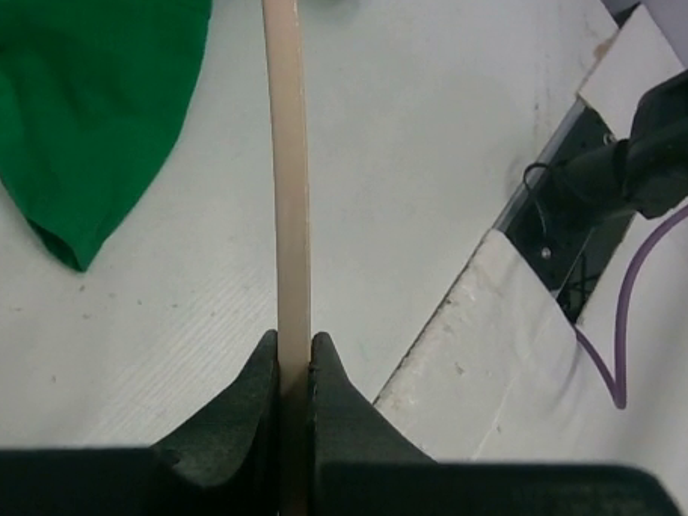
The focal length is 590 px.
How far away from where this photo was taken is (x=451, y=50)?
1.701 ft

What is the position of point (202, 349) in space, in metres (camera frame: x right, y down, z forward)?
(-0.085, 0.055, 0.350)

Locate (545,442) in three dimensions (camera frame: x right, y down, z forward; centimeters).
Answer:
(16.5, 15.2, 48.3)

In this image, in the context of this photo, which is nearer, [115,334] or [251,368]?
[251,368]

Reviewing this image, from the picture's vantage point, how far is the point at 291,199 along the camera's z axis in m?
0.120

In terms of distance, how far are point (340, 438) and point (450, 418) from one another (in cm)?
37.2

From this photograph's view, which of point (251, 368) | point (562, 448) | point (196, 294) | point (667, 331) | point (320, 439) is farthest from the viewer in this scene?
point (667, 331)

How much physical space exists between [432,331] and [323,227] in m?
0.115

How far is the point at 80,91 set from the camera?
321mm

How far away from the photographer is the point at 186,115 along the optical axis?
1.224 ft

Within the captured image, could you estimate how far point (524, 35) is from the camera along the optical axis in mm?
579

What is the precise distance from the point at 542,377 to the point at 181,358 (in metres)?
0.306

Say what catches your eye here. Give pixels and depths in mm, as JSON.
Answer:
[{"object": "black clamp", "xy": [657, 147], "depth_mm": 437}, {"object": "wooden bar", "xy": [285, 133], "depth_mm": 119}]

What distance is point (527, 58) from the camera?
57.5 cm

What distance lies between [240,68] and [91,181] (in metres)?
0.138

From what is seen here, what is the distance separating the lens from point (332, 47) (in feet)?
1.469

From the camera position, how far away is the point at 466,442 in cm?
43.9

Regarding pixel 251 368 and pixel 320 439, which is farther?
pixel 251 368
